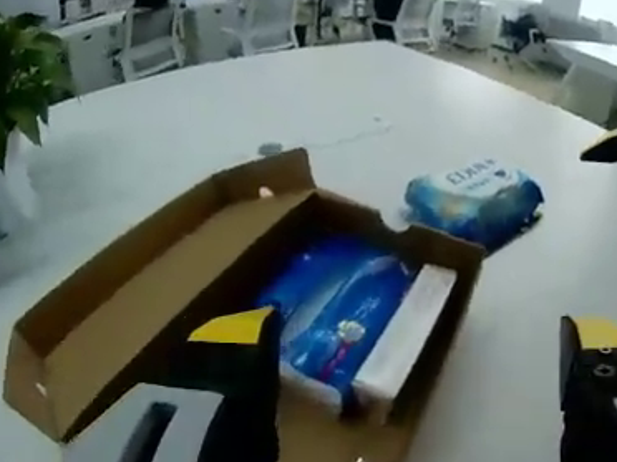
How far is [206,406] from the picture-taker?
0.069 metres

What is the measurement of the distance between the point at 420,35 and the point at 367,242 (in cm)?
330.9

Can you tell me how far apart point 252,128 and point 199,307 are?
0.427 m

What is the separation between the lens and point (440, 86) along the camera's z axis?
2.431 ft

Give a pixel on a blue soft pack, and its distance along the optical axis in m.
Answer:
(330,308), 0.246 m

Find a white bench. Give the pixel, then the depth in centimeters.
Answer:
(563, 267), 31.3 centimeters

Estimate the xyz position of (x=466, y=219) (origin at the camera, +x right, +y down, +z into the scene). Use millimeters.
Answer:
(152, -9, 317)

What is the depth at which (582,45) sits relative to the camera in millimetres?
1643

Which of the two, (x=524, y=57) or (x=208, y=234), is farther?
(x=524, y=57)

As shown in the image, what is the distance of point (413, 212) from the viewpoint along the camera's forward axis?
40.1 centimetres

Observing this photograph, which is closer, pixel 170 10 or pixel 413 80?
pixel 413 80

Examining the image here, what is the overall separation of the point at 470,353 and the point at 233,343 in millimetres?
238

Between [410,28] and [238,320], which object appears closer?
[238,320]

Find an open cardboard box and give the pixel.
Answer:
(115, 300)

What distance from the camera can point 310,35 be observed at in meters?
3.517

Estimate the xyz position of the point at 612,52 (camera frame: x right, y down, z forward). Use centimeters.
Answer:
(227.7, -134.0, 167.5)

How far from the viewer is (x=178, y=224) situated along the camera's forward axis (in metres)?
0.366

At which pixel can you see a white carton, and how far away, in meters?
[405, 341], 0.216 meters

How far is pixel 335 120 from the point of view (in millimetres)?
605

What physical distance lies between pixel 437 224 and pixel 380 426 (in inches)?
8.33

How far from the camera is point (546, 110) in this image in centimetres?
64.8
